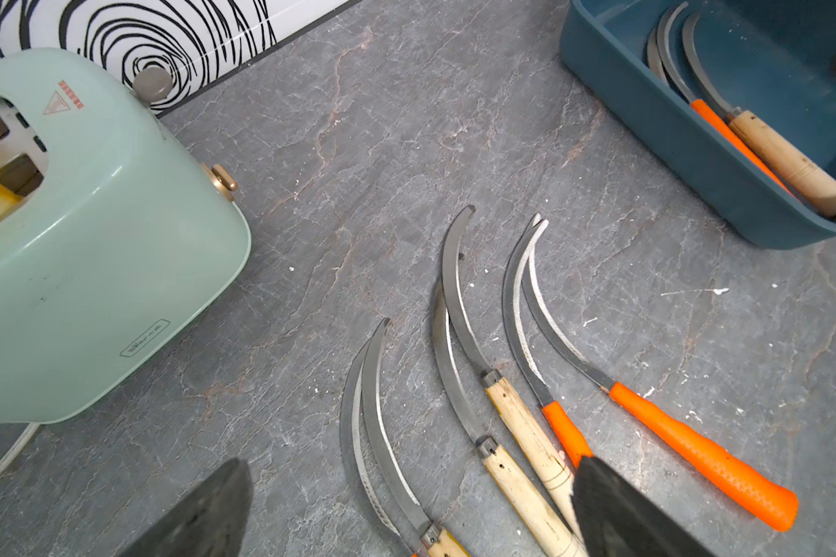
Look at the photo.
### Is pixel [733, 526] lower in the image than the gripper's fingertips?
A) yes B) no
A) yes

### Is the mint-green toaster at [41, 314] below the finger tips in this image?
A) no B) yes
A) no

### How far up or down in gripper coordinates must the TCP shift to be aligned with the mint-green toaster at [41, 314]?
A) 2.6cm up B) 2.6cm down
B) 2.6cm down

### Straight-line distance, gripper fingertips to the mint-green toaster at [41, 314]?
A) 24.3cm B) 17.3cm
A) 24.3cm

